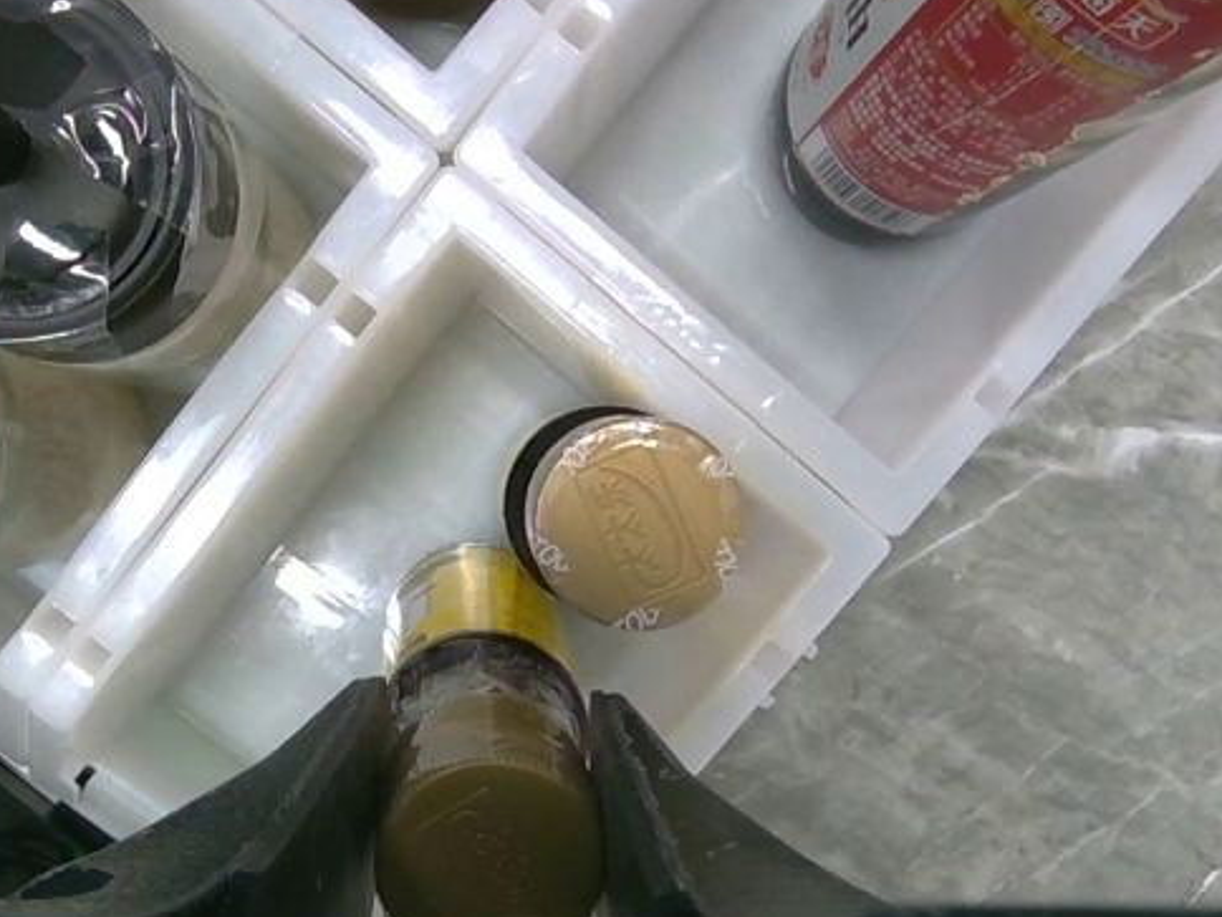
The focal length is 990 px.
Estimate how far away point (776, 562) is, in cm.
21.6
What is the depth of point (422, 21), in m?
0.257
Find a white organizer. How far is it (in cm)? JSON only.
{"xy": [624, 140], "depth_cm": 26.7}
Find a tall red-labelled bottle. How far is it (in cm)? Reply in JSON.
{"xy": [932, 97], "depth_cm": 17.9}
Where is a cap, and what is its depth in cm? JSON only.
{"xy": [624, 506], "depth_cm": 12.6}
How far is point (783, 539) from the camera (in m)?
0.211
